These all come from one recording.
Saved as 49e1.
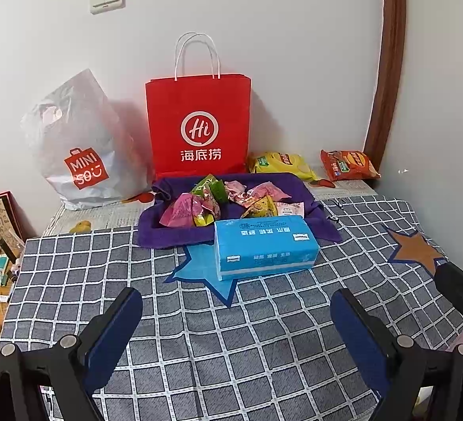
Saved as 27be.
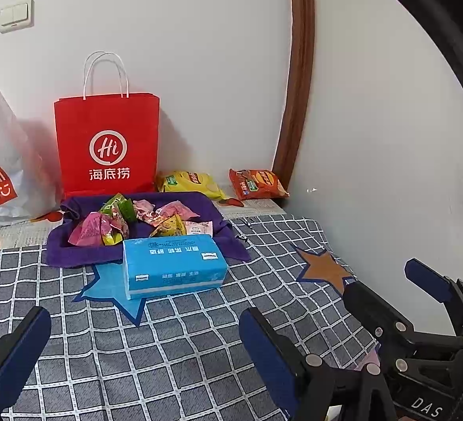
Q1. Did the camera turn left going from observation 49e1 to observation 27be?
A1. No.

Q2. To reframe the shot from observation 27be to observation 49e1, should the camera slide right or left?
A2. Left.

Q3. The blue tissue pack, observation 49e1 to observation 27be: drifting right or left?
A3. Left.

